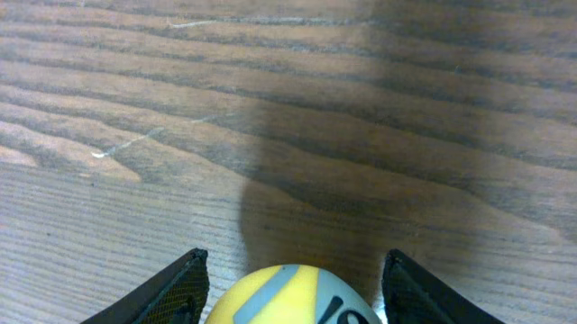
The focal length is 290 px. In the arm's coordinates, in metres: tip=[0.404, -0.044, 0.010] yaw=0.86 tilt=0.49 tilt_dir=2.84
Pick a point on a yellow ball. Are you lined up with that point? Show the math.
Yellow ball: at (291, 293)
Where the gripper would land: (288, 265)
Gap right in the image ≈ 0.006 m
Gap up in the image ≈ 0.000 m
Image right, in the arm's axes = (cos(yaw), sin(yaw)) = (cos(0.86), sin(0.86)) = (0.652, 0.758)
Image up, in the arm's axes = (-sin(yaw), cos(yaw)) = (-0.758, 0.652)
Move = gap right · image right + gap up · image up = 0.006 · (0.652, 0.758) + 0.000 · (-0.758, 0.652) = (0.004, 0.005) m
Target = tip + move = (0.404, -0.044) + (0.004, 0.005) = (0.408, -0.039) m
Length of the move = √(0.004² + 0.005²) = 0.006 m
Lined up (within 0.02 m)? 0.006 < 0.02, so yes
